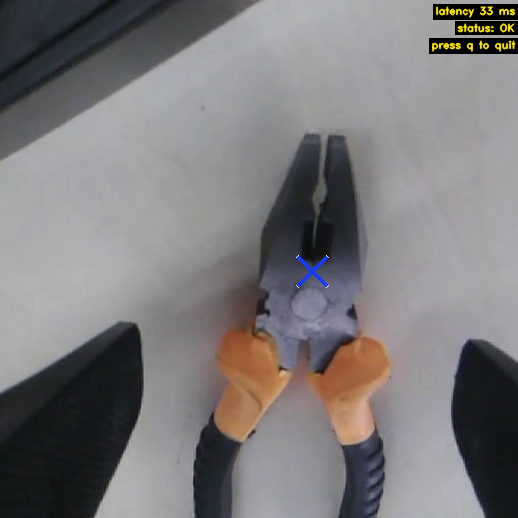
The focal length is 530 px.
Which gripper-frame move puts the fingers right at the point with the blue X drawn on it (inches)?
right 0.2 in, up 0.8 in and forward 0.7 in
